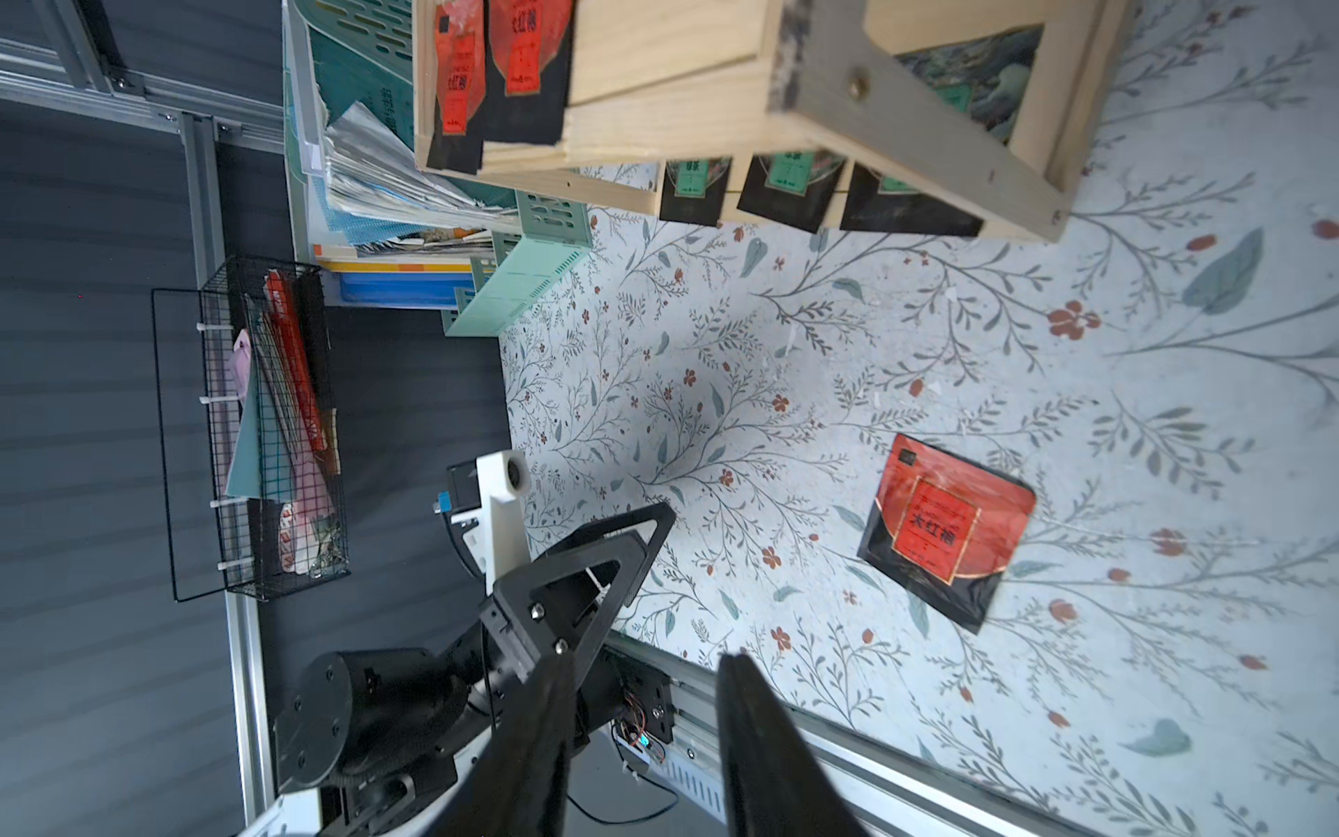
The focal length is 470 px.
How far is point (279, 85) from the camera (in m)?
0.621
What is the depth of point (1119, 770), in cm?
23.6
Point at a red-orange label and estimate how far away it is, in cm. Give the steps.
Pixel: (936, 518)
Edges: (920, 565), (950, 494)
Apparent span = √((950 - 920)² + (565 - 494)²) = 77 px
Real span ≈ 4.7 cm
Distance = focal length · real span / apparent span = 470 · 4.7 / 77 = 28.7 cm
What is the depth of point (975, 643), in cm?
28.3
